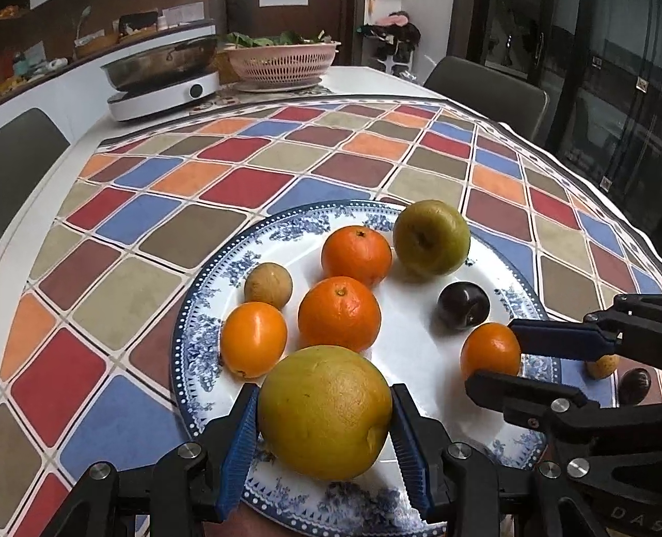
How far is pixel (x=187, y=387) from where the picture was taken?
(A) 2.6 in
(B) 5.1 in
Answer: B
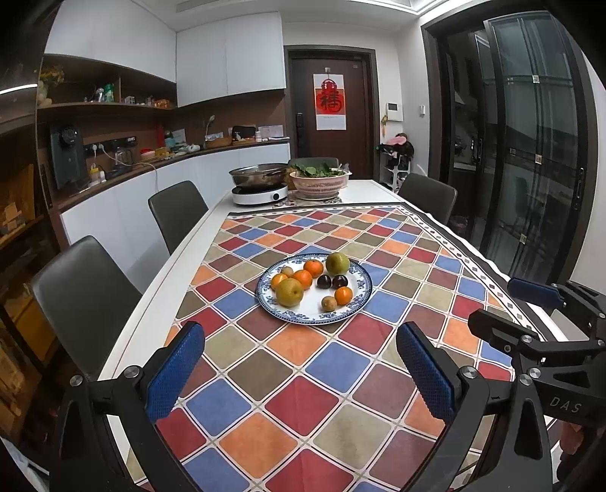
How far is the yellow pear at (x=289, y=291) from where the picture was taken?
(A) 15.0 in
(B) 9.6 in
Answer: A
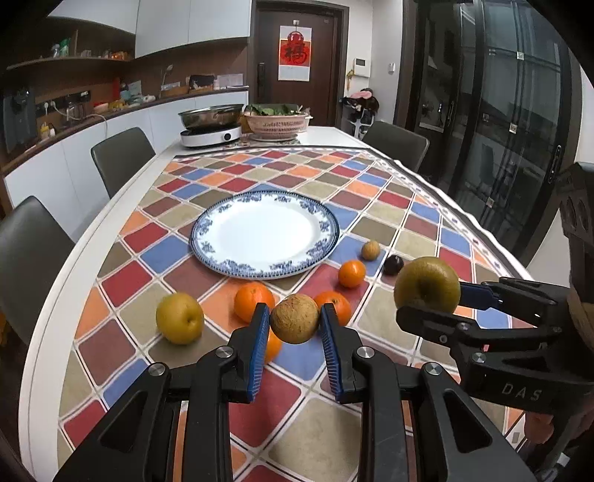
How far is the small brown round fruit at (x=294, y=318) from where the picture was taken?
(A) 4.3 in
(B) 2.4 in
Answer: A
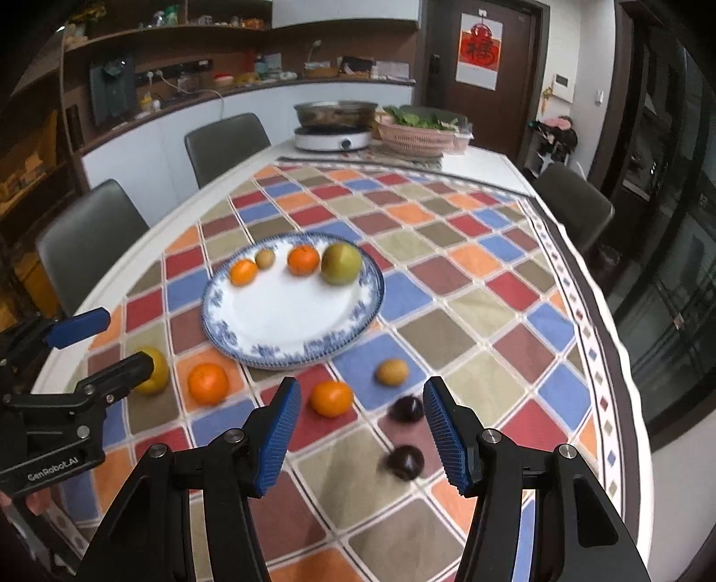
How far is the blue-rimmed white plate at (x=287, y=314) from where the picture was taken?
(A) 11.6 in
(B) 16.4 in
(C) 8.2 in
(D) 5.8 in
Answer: A
